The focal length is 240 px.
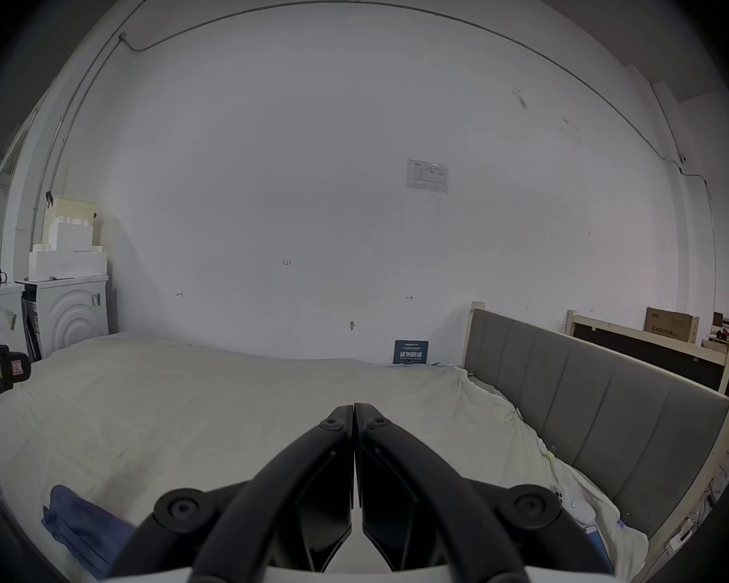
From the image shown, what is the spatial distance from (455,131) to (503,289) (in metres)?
0.94

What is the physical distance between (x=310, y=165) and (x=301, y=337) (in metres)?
0.88

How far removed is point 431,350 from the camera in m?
1.23

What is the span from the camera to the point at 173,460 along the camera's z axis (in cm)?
34.2

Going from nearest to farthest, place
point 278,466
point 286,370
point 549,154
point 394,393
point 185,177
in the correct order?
point 278,466, point 394,393, point 286,370, point 185,177, point 549,154

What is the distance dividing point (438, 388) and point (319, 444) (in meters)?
0.91

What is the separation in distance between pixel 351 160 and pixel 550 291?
141.4cm

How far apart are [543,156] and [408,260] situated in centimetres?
124.4

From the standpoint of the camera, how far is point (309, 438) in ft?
0.24

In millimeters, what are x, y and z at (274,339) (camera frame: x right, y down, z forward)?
(-456, 240, 1172)

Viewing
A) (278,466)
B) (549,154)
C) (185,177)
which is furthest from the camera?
(549,154)

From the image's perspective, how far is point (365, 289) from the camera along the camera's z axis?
1190 mm

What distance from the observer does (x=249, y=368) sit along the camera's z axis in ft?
3.04

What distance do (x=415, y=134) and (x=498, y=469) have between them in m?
1.46

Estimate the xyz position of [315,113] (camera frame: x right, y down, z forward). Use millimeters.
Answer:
(-260, -983, 1100)

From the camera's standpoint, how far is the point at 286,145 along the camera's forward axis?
1108 mm

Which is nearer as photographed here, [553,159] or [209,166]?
[209,166]

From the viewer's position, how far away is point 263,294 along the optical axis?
115.7 cm

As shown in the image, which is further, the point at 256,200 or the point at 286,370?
the point at 256,200

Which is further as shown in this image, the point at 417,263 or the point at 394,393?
the point at 417,263

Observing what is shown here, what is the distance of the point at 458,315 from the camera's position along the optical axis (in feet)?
4.04

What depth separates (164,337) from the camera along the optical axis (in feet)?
3.69

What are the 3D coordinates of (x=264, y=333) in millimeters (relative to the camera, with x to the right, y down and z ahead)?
(-510, 214, 1167)
